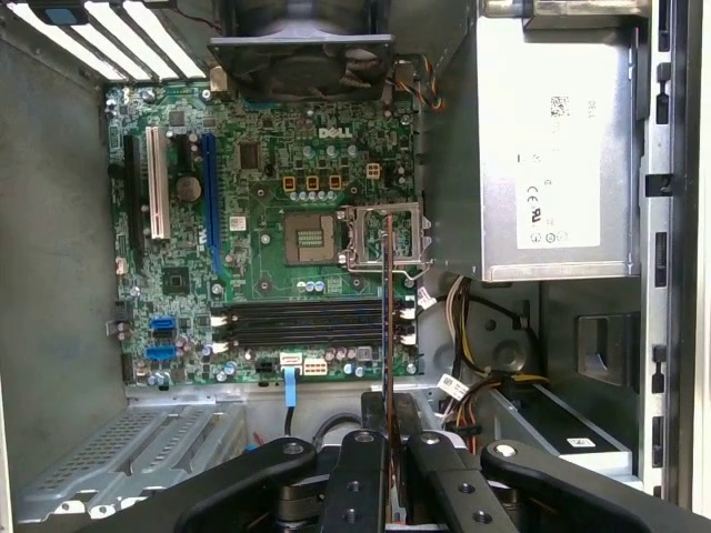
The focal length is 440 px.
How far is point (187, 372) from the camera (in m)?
0.362
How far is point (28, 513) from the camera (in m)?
0.225
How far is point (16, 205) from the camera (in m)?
0.254
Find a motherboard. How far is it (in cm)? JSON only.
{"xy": [252, 208], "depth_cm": 35.4}
